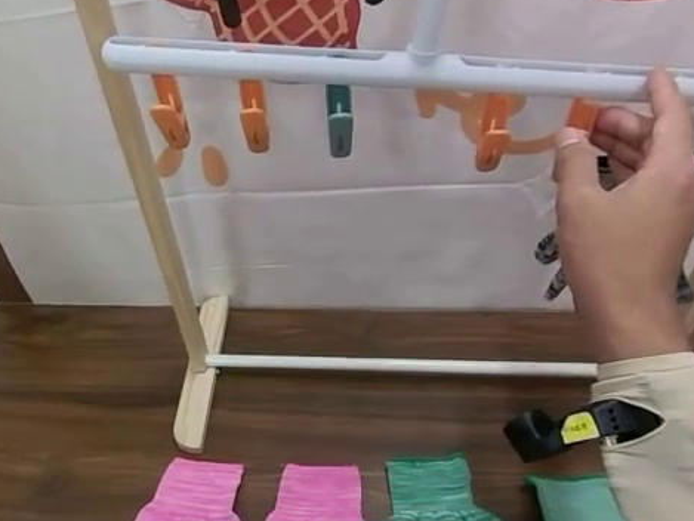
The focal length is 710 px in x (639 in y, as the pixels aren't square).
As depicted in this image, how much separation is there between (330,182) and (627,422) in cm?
38.4

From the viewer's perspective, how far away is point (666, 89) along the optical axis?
1.440 feet

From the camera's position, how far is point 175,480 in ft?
1.956

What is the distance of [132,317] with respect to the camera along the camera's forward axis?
31.13 inches

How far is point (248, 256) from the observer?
2.454 feet

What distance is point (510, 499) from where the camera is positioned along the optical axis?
1.955ft

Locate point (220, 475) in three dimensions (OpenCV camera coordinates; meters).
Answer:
(-0.111, 0.211, 0.600)

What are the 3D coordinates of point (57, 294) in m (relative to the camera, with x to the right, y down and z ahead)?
(-0.334, 0.042, 0.784)

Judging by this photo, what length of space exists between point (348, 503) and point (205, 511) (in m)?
0.122

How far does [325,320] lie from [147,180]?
0.315 m

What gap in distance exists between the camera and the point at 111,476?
1.970ft

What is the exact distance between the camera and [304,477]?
0.600m

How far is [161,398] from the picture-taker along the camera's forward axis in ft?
2.261

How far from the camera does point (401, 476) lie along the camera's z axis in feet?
1.999

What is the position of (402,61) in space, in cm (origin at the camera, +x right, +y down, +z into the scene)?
(3.0, -12.8, 44.4)

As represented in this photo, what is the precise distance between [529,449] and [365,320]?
1.212ft
